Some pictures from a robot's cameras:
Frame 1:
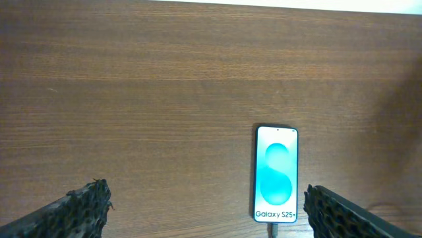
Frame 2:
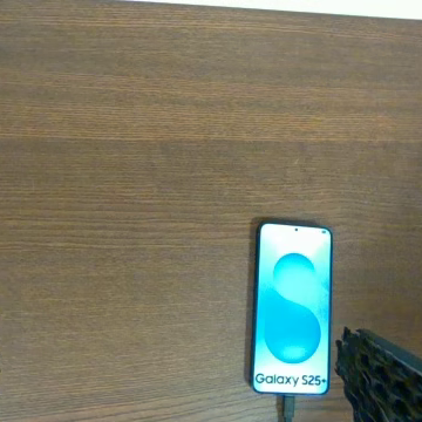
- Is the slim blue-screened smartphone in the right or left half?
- Right
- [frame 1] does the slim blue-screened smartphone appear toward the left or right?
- Right
